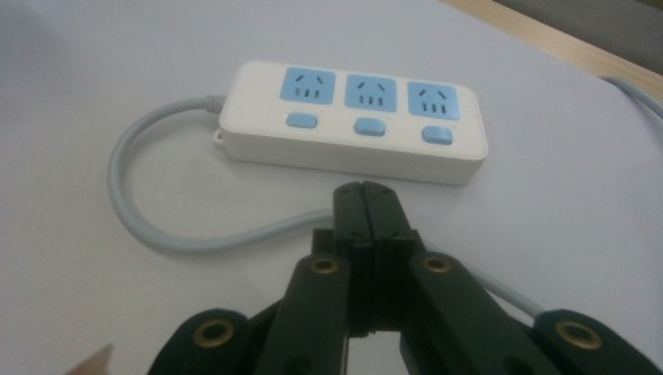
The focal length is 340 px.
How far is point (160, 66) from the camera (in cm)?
27.3
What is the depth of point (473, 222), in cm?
21.2
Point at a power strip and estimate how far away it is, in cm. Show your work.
Pixel: (310, 117)
Edges: (224, 107), (485, 137)
Size in pixels = sqrt((485 - 224)**2 + (137 - 107)**2) = 263 px
True size ~ 16.5 cm
Depth = focal length * true size / size in pixels = 340 * 16.5 / 263 = 21.3 cm
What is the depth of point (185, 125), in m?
0.239
